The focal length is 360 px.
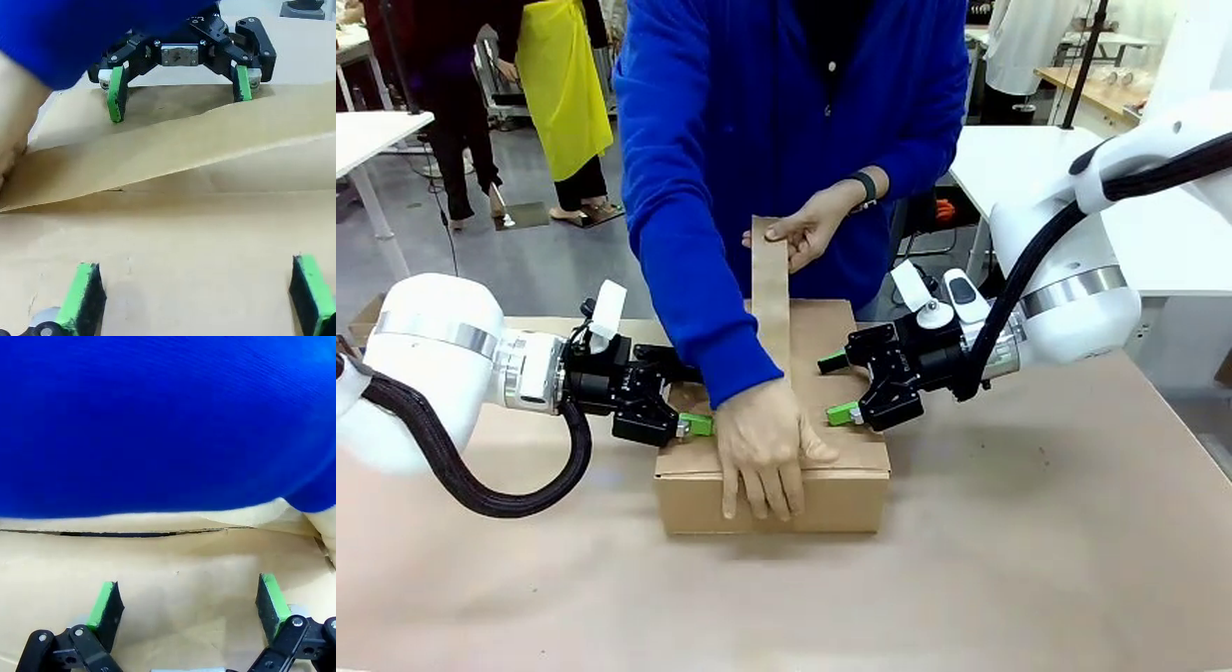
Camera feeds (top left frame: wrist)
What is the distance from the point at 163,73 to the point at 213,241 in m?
0.388

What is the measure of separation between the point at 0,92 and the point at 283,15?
215.9cm

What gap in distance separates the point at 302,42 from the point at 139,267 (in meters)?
0.567

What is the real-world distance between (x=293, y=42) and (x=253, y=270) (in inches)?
21.50

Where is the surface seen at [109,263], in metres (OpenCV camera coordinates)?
(-0.027, 0.044, 0.160)

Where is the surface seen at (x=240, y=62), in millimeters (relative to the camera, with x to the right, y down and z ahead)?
(69, -101, 330)

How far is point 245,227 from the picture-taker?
6.72 inches

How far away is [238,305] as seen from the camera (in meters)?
0.139

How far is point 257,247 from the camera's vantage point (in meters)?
0.161

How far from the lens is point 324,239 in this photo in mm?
159

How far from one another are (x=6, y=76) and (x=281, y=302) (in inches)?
7.47

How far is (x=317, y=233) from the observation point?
0.162 metres

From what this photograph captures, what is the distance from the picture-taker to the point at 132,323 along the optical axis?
0.137 m

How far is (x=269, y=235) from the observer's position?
0.165m

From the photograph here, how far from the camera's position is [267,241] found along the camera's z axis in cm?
16.3

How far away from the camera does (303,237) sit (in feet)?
0.531

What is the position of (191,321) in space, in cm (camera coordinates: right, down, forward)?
(0.9, 6.2, 13.5)
